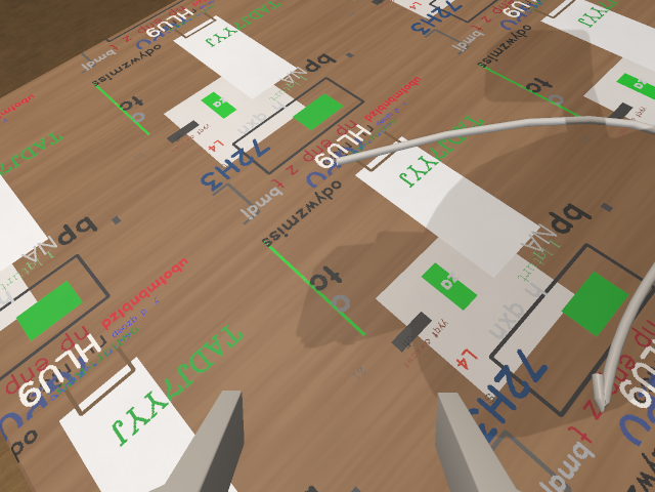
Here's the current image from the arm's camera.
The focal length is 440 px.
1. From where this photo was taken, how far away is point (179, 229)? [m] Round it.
I'd say 0.20 m.
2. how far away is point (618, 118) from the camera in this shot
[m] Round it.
I'd estimate 0.21 m.
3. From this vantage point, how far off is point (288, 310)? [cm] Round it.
Around 17 cm.
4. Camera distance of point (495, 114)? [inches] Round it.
It's roughly 9 in from the lens.
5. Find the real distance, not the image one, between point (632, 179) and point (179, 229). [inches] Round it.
Approximately 8 in.
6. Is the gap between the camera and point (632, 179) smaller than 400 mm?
Yes.
